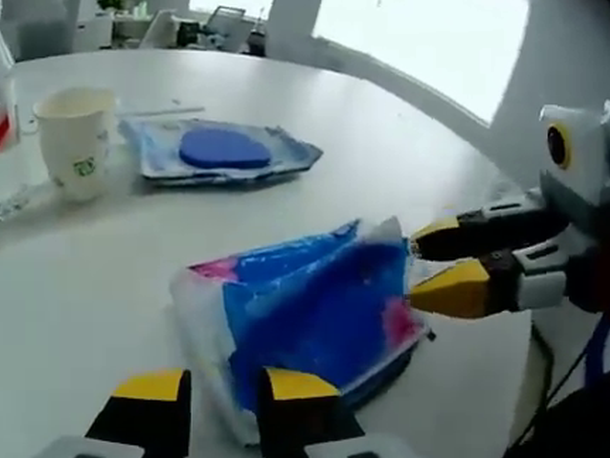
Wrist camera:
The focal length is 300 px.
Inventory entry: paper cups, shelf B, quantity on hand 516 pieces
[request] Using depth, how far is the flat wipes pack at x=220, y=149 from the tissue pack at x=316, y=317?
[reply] about 8.6in
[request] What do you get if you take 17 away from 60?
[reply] Forty-three
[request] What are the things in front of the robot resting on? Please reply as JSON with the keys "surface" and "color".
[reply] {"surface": "table", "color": "white"}
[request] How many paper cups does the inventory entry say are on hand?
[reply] The entry lists 516 pieces on hand.
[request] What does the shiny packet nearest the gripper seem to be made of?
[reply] Thin, flexible plastic
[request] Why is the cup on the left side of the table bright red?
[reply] The cup isn't bright red; it's a whitish cup with a small green print.
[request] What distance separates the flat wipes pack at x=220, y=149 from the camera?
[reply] about 11.3in
